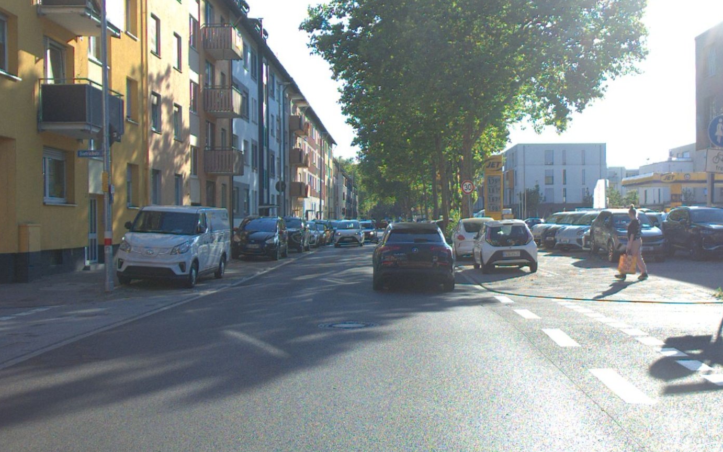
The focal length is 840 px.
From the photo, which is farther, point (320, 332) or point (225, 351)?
point (320, 332)

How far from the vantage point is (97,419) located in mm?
6615

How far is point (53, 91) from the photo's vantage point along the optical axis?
21.8 m

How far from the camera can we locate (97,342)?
442 inches

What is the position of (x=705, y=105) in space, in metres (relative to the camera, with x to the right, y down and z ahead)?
(22.88, -7.64, 54.53)

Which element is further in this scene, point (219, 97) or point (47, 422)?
point (219, 97)

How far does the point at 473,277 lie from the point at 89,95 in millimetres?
10904

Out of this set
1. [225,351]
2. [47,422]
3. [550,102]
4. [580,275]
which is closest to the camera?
[47,422]

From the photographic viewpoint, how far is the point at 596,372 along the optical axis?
26.8ft

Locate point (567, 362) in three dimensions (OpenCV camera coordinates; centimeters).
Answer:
(215, 136, 869)

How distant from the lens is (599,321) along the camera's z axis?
11927 mm

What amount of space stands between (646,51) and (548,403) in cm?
3005

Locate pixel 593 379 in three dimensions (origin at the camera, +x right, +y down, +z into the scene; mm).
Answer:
(2205, 1391, 7912)

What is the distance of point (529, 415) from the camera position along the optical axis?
6472 millimetres

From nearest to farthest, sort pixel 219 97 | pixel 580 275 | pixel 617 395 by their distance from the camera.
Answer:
pixel 617 395 → pixel 580 275 → pixel 219 97

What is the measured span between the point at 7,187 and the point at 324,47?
58.8ft

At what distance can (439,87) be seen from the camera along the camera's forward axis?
30703 millimetres

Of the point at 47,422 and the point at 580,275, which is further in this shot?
the point at 580,275

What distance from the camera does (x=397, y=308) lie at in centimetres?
1416

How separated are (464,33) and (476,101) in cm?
487

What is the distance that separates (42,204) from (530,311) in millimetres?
13864

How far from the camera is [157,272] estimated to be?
20.2 metres

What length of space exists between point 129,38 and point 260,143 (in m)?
27.4
